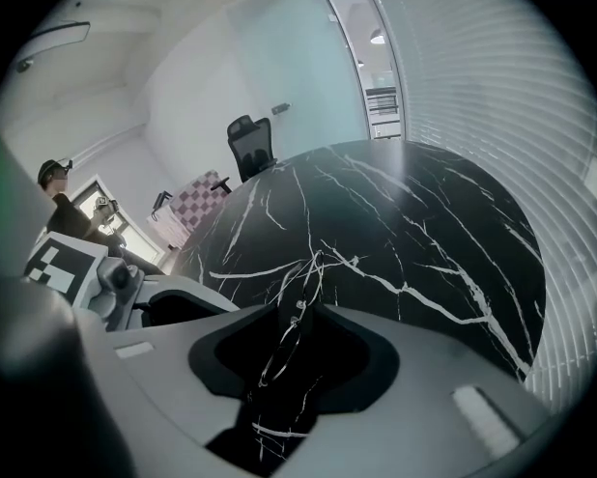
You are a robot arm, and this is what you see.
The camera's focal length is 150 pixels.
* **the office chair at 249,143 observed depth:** 50 inches
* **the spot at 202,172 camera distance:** 75 inches
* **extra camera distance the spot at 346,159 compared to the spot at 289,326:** 9 inches
